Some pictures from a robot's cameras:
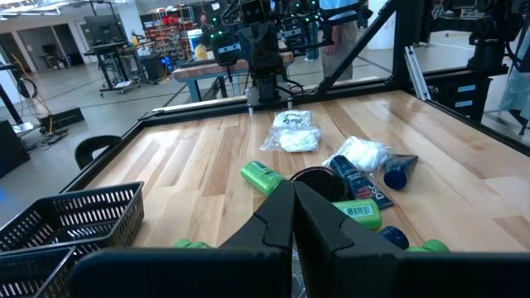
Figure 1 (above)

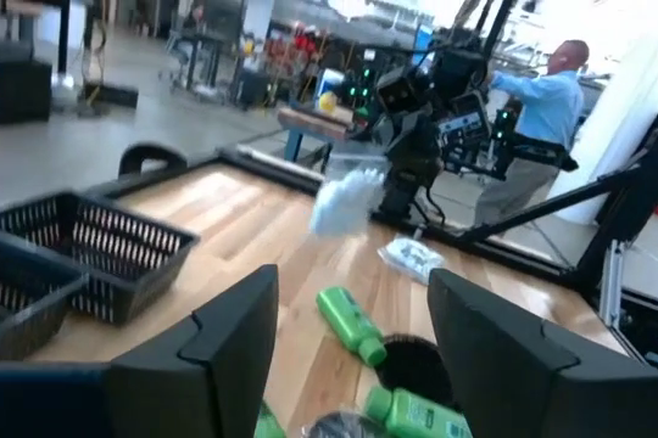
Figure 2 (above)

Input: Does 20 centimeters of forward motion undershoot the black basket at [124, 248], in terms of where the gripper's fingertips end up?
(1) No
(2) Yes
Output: 2
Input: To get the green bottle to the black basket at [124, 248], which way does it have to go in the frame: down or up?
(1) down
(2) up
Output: 2
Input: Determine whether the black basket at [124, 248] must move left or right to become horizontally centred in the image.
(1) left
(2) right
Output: 2
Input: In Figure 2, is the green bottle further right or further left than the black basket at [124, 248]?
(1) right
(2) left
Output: 1
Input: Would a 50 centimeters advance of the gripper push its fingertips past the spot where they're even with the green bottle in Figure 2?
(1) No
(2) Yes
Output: 2
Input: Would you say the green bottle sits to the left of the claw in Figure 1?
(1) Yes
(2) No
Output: 1
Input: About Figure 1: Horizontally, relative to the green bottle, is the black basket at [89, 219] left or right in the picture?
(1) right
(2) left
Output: 2
